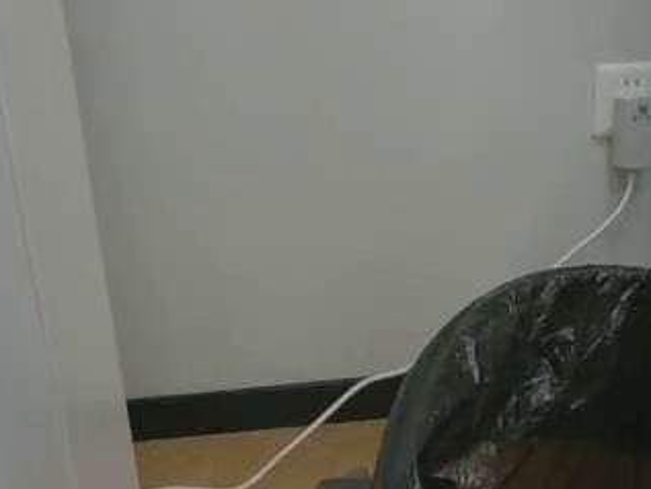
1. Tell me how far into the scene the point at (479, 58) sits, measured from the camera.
92.4cm
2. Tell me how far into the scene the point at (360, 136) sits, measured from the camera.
93.9cm
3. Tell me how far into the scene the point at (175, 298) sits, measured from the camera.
97.5cm
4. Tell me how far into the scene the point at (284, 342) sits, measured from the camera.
100.2cm
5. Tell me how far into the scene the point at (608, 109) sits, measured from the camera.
94.2cm
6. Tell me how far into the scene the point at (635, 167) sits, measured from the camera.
93.9cm
